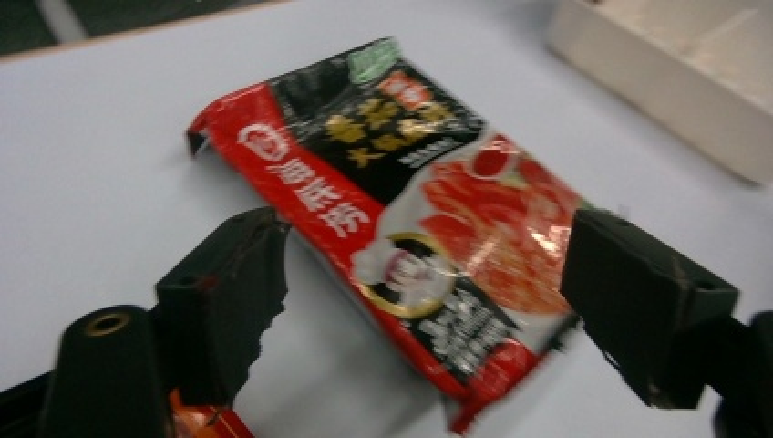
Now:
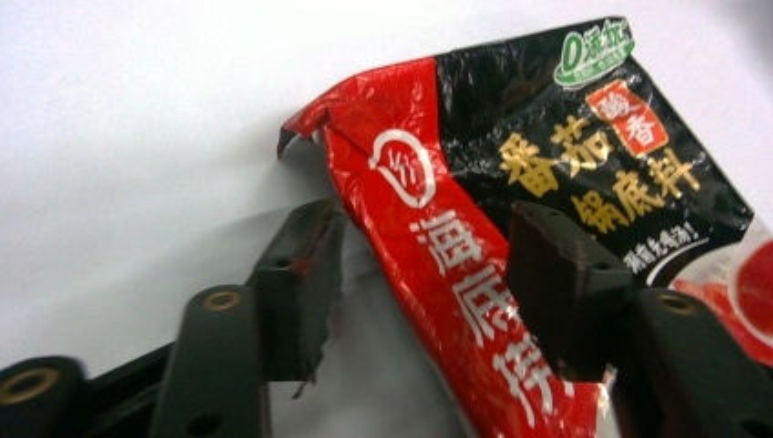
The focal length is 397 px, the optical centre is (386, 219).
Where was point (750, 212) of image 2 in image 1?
[483, 123]
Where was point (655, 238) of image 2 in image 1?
[422, 147]
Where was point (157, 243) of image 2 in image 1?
[131, 215]
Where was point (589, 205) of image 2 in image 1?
[384, 140]
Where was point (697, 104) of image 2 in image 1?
[473, 77]
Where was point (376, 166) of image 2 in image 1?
[243, 142]
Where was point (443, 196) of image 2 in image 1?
[290, 152]
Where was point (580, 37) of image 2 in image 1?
[360, 54]
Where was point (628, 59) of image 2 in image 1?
[398, 59]
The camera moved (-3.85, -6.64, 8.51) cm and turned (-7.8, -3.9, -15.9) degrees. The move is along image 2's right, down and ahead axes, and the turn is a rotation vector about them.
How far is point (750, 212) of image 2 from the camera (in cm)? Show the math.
Match in image 1: (483, 123)
Lens distortion: small
Without the rotation = (483, 123) rotated by (7.8, 3.9, 15.9) degrees = (548, 98)
Shift in x = 548 − 750 = -202 px
Pixels from centre = 548 − 386 = 162 px
Depth = (focal length × move right − pixels from centre × move ahead) ÷ shift = (397 × (-3.85) − 162 × 8.51) ÷ (-202) = (-1528.45 − 1378.62) ÷ (-202) = -2907.07 ÷ (-202) = 14.4 cm
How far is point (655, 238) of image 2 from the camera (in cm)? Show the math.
Match in image 1: (422, 147)
Lens distortion: small
Without the rotation = (422, 147) rotated by (7.8, 3.9, 15.9) degrees = (478, 106)
Shift in x = 478 − 655 = -177 px
Pixels from centre = 478 − 386 = 92 px
Depth = (focal length × move right − pixels from centre × move ahead) ÷ shift = (397 × (-3.85) − 92 × 8.51) ÷ (-177) = (-1528.45 − 782.92) ÷ (-177) = -2311.37 ÷ (-177) = 13.1 cm
